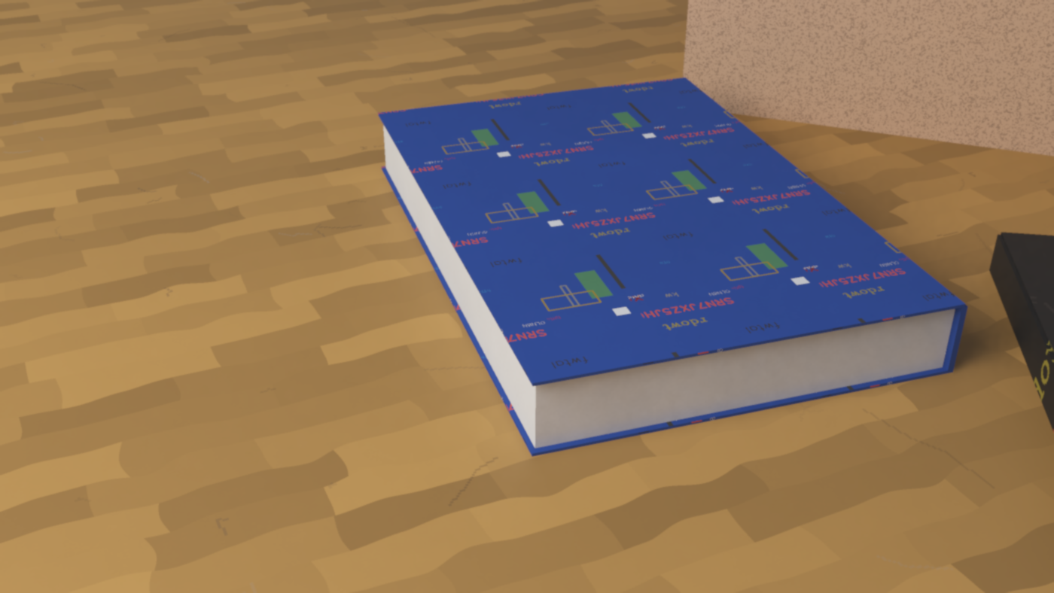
camera to the book at (x=653, y=263) distance pls 36.0 cm
Give me the direct distance from the book at (x=653, y=263) to pixel (x=412, y=233). 10.5 cm
I need to know which of pixel (x=256, y=444) and pixel (x=996, y=29) is farther from the camera. pixel (x=996, y=29)
Depth reading at pixel (x=412, y=233)? 42.7 cm
Estimate how far from the lens pixel (x=208, y=487) is. 30.7 cm
Which object, pixel (x=172, y=516) or pixel (x=470, y=178), has more distance to the camera? pixel (x=470, y=178)
How far does the camera sit from pixel (x=514, y=410)? 33.4 cm
